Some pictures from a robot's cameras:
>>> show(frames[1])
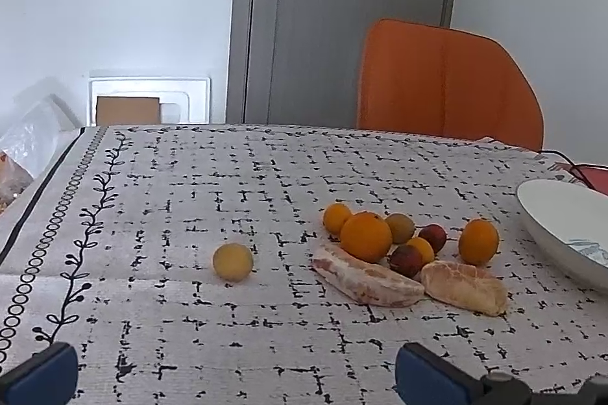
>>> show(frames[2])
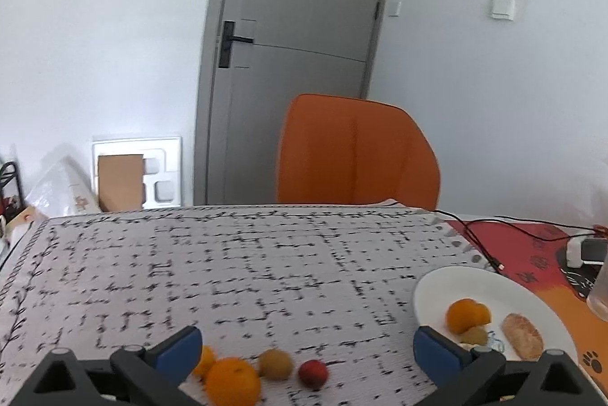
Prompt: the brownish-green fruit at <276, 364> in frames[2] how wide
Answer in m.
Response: 0.028m

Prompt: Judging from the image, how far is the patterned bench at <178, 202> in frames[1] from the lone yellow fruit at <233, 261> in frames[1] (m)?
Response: 0.124m

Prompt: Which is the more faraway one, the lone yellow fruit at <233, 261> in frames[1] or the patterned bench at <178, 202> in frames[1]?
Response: the patterned bench

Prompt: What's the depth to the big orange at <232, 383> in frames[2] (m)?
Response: 0.211m

